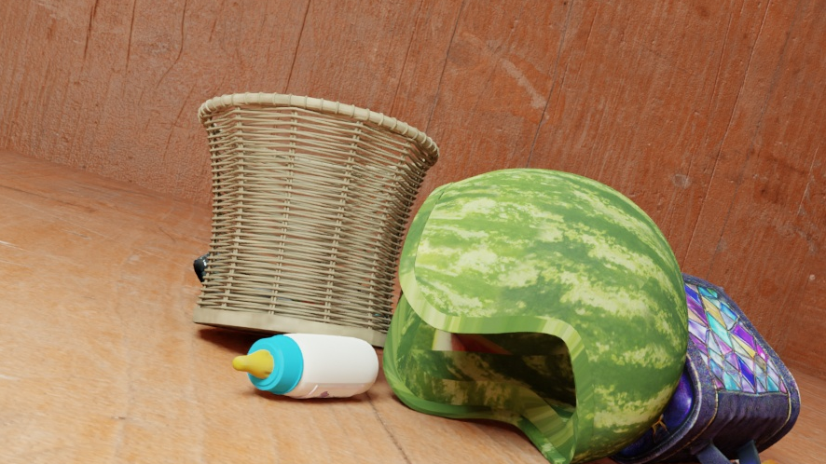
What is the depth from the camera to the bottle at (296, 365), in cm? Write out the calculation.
Edges: (233, 365), (379, 366)
Real size across the view ≈ 11.5 cm
Apparent size = √((379 - 233)² + (366 - 365)²) = 146 px
Focal length ≈ 860 px
Distance = focal length × real size / apparent size = 860 × 11.5 / 146 = 67.7 cm
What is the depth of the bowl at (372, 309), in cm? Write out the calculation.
Edges: (348, 308), (394, 308)
Real size across the view ≈ 6.4 cm
Apparent size = 394 - 348 = 46 px
Distance = focal length × real size / apparent size = 860 × 6.4 / 46 = 119.7 cm
